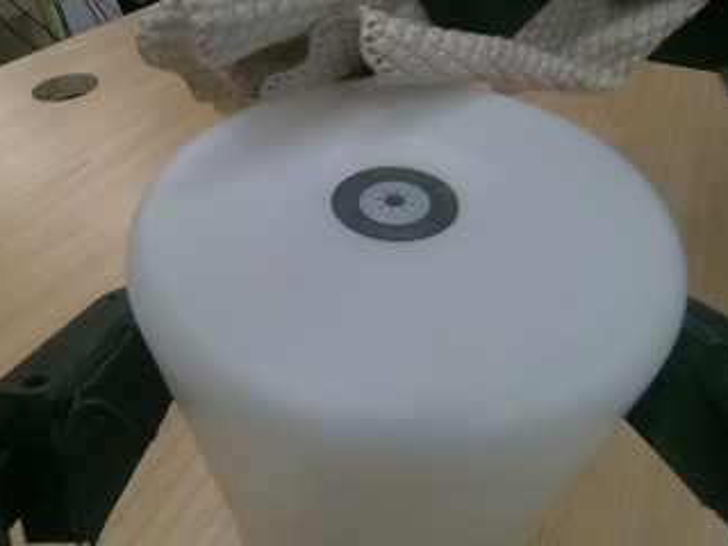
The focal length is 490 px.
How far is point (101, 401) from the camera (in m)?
0.069
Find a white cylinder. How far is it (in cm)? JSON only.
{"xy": [408, 331], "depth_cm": 4.9}
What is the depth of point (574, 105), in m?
0.342
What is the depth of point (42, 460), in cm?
6.3
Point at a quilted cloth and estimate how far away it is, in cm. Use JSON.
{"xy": [442, 53], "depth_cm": 7.9}
